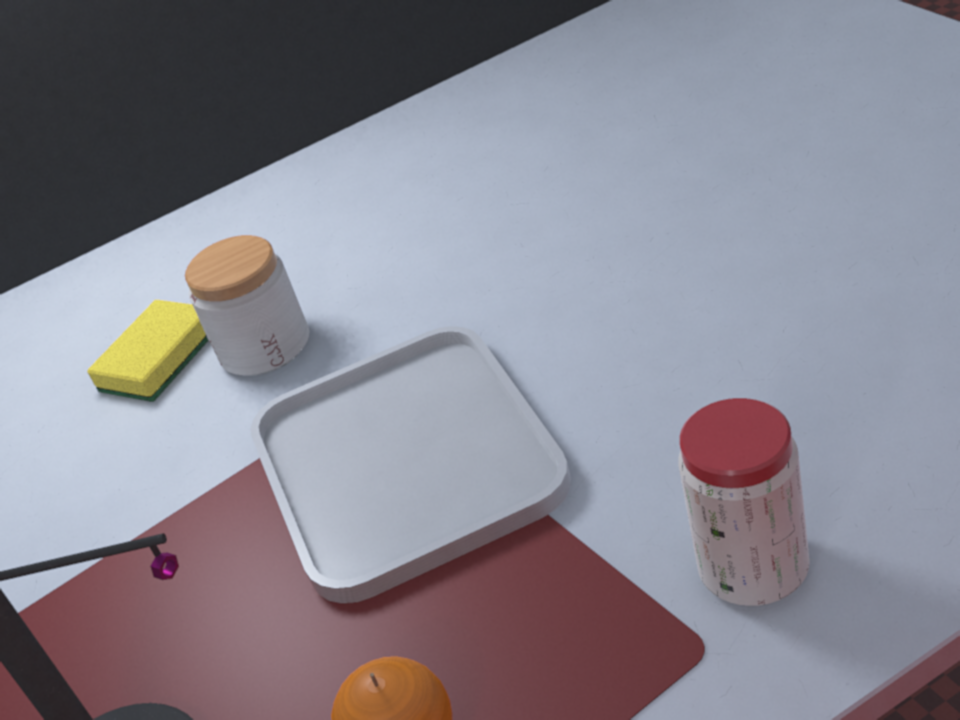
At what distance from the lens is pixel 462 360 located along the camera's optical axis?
1067 millimetres

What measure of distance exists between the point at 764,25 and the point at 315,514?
0.781m

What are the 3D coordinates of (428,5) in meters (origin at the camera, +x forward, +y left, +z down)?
(1.421, 0.057, -0.392)

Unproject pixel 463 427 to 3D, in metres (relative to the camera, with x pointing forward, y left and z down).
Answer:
(1.003, 0.013, 0.053)

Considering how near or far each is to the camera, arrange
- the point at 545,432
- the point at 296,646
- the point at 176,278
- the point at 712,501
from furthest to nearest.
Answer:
the point at 176,278
the point at 545,432
the point at 296,646
the point at 712,501

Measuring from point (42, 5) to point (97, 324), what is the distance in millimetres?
306

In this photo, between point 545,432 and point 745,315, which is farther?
point 745,315

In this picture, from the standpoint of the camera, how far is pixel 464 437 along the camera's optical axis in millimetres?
993

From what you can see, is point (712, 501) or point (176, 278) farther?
point (176, 278)

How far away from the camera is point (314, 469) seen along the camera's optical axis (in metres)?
1.005

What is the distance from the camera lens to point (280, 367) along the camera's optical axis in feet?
3.683

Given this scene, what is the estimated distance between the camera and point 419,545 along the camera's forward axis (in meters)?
0.916

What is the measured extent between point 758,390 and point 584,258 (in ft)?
0.797

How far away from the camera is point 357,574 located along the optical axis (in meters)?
0.909

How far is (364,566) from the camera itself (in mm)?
913

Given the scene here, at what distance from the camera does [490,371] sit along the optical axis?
3.428 feet

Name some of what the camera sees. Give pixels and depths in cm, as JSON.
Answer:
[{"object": "jar", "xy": [744, 501], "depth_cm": 74.9}, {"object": "nut", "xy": [169, 567], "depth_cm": 67.7}]

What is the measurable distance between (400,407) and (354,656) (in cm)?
24.3
